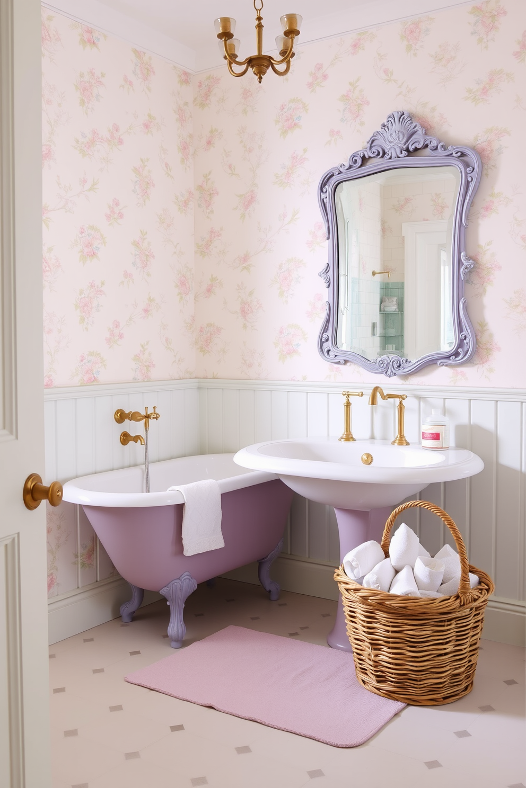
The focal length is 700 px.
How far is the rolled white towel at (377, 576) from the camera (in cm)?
233.0
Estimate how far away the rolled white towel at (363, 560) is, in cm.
239.3
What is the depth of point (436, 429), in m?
2.799
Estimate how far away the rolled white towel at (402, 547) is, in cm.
237.7
